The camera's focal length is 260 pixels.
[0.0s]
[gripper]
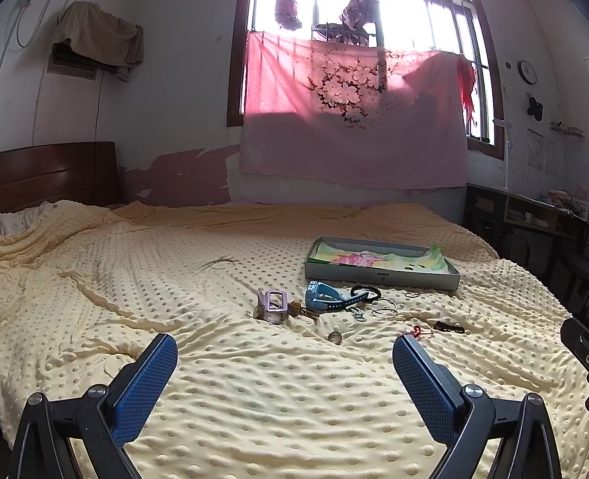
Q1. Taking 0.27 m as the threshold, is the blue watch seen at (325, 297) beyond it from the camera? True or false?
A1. True.

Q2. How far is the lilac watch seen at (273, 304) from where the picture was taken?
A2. About 0.405 m.

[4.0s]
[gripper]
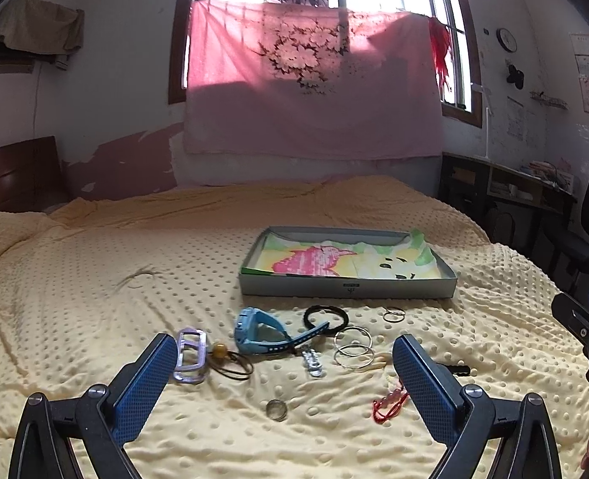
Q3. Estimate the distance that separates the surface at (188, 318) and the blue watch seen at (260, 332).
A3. About 0.103 m.

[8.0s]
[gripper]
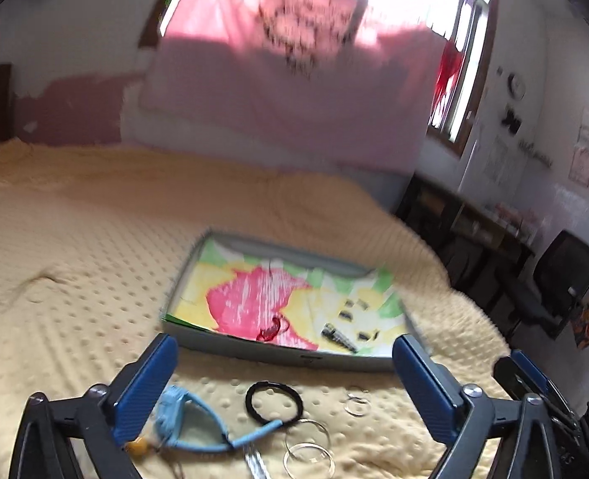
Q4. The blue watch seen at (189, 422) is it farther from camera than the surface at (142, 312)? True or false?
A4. False.

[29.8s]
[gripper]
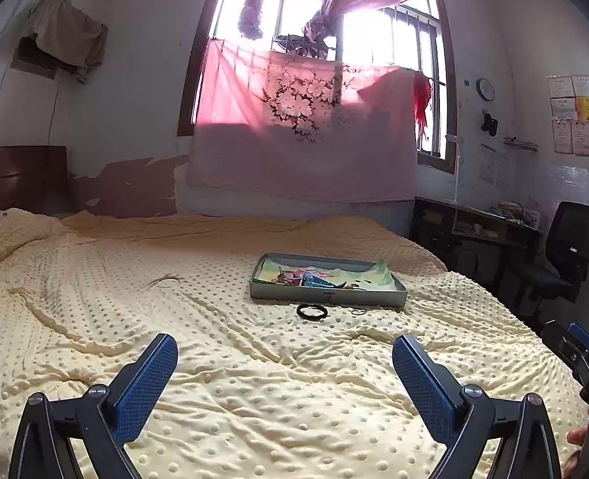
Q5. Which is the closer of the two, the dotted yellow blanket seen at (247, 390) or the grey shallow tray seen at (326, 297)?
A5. The dotted yellow blanket.

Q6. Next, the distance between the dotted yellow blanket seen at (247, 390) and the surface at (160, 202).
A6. About 1.415 m.

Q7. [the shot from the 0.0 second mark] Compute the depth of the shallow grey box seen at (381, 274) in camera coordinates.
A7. About 0.499 m.

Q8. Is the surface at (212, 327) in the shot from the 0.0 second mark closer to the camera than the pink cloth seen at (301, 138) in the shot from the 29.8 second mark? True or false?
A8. True.

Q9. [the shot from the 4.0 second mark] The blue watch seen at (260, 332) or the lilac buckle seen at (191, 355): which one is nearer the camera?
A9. The lilac buckle.

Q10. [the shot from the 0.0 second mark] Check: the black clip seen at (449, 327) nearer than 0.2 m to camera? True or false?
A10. False.

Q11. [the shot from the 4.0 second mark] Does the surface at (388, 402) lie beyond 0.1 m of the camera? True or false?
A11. True.

